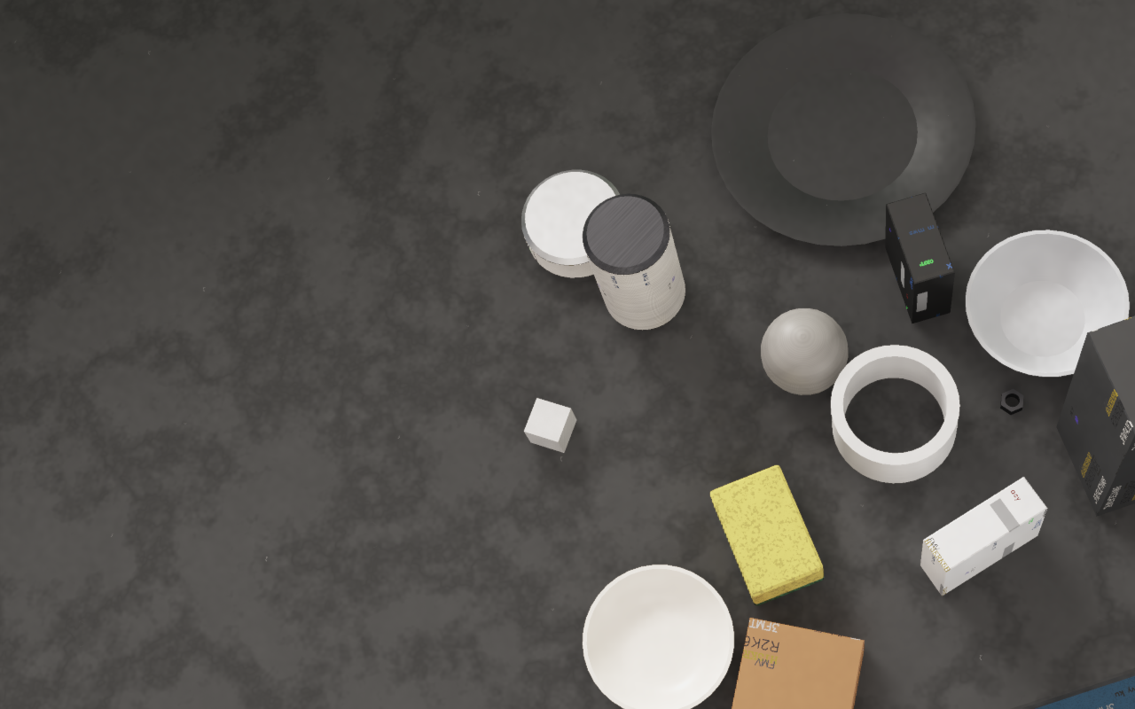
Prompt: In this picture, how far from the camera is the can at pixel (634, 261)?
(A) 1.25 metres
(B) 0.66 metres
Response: A

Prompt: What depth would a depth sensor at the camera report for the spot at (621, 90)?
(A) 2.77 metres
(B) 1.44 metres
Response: B

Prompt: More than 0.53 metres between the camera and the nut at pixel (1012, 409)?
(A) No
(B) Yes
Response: B

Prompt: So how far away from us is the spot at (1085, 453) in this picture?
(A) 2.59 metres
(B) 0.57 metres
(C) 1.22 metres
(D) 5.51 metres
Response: C

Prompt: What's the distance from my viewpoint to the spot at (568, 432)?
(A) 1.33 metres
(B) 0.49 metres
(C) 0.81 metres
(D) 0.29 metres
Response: A

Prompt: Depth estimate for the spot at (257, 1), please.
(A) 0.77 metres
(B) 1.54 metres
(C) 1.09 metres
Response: B

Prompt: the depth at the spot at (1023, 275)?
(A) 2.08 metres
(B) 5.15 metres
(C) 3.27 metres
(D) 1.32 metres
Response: D

